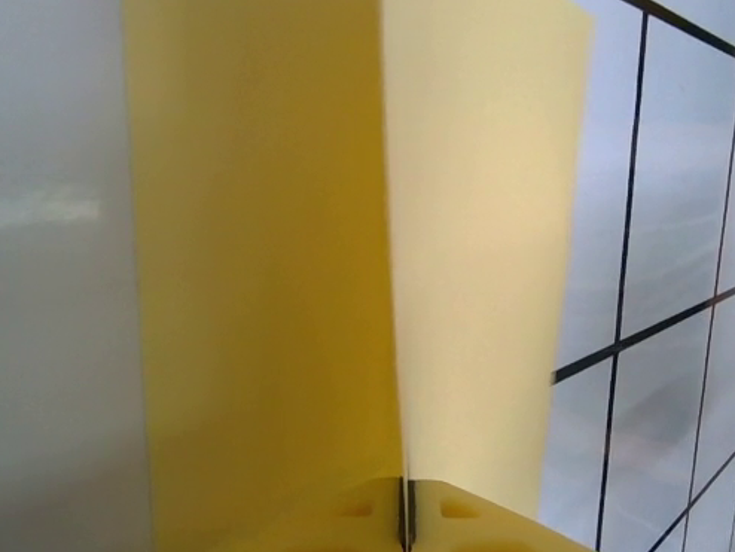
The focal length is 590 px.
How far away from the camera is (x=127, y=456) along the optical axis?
3.01 inches

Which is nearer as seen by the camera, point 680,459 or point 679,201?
point 679,201

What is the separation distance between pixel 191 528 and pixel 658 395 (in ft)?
0.610

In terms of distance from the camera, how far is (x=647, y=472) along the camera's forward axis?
21.8 centimetres

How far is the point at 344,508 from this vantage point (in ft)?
0.262

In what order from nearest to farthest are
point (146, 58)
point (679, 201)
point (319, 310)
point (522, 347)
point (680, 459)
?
point (146, 58) < point (319, 310) < point (522, 347) < point (679, 201) < point (680, 459)

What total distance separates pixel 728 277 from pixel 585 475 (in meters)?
0.140

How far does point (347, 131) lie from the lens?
0.311ft

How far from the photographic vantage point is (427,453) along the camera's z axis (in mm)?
120

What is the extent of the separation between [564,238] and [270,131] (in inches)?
3.56

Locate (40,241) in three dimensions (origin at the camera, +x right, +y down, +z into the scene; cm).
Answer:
(-3.6, -0.4, 6.7)

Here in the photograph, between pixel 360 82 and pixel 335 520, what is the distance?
66 millimetres

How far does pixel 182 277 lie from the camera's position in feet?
0.258

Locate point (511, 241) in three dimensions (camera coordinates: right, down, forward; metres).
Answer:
(0.032, -0.008, 0.131)

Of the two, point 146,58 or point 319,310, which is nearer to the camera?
point 146,58

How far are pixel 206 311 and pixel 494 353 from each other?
73 mm

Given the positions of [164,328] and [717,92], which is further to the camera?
[717,92]

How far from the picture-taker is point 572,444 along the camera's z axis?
167mm

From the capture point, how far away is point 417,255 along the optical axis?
110mm

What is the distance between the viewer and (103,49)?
0.069 m

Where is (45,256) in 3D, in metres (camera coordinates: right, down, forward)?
(-0.036, -0.002, 0.067)

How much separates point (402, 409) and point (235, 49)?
0.227 ft

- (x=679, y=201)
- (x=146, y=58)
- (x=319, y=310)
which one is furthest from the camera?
(x=679, y=201)
